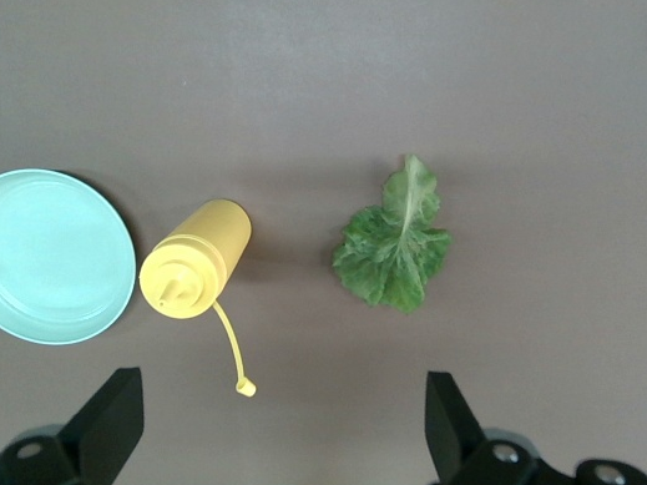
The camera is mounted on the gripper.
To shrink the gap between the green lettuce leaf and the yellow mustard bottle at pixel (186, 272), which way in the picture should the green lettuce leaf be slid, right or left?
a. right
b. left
b
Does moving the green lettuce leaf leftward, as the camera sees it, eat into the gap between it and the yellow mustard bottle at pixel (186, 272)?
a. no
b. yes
b
